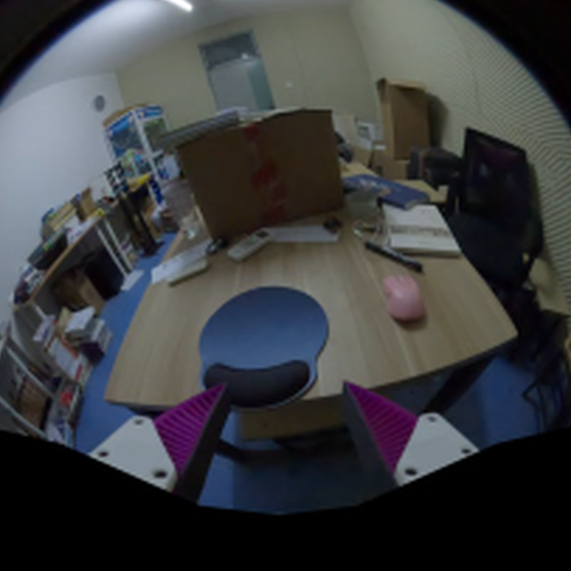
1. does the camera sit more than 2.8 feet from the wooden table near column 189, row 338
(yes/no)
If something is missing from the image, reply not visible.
no
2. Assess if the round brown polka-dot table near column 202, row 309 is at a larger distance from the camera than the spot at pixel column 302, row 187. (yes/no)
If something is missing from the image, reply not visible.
not visible
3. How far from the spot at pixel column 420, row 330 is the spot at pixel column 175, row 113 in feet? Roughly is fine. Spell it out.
fourteen feet
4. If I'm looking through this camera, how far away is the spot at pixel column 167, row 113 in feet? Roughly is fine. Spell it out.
nine feet
